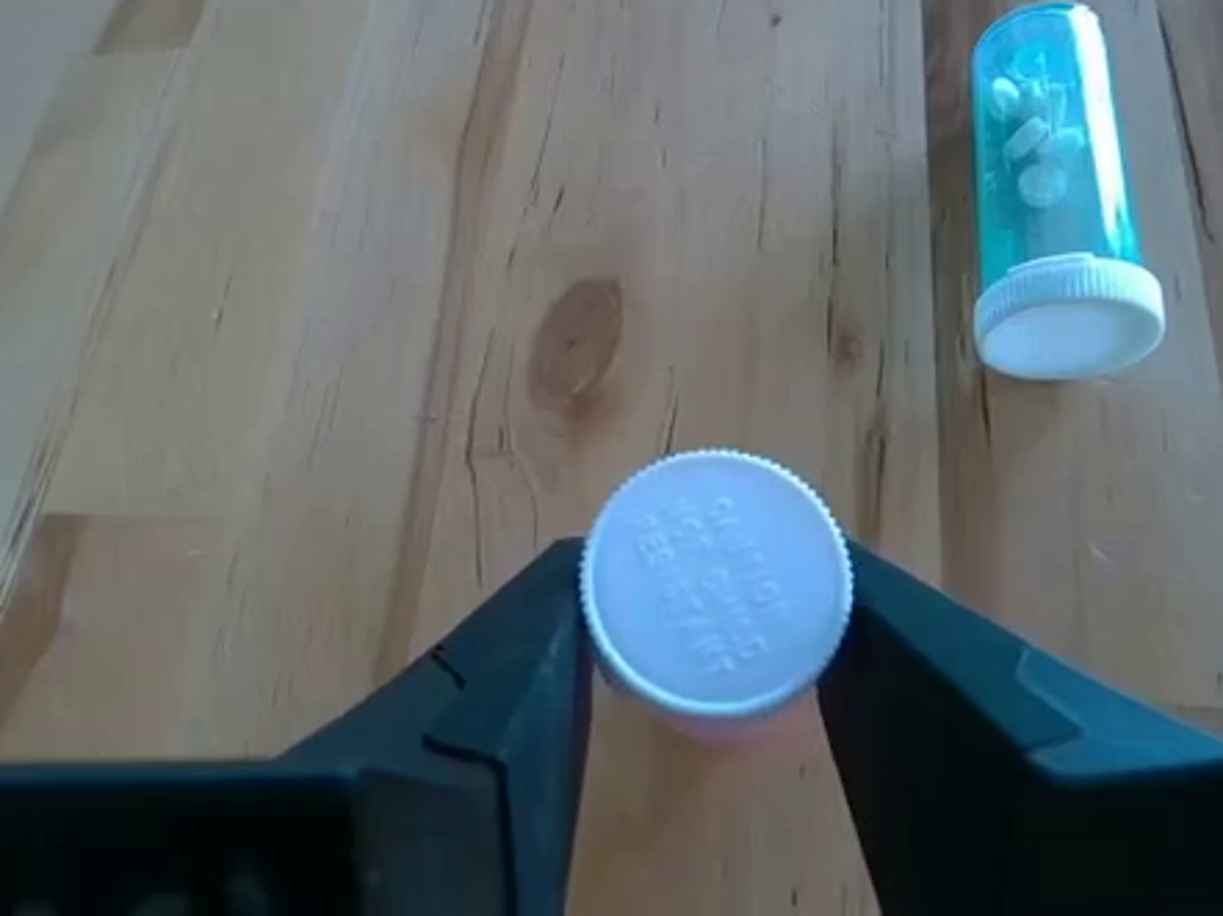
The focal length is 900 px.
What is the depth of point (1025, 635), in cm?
13.4
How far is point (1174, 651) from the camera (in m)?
0.129
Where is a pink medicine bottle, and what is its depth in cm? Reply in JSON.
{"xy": [718, 585], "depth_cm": 8.6}
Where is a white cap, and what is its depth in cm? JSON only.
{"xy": [623, 615], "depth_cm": 8.6}
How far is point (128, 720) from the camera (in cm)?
15.9
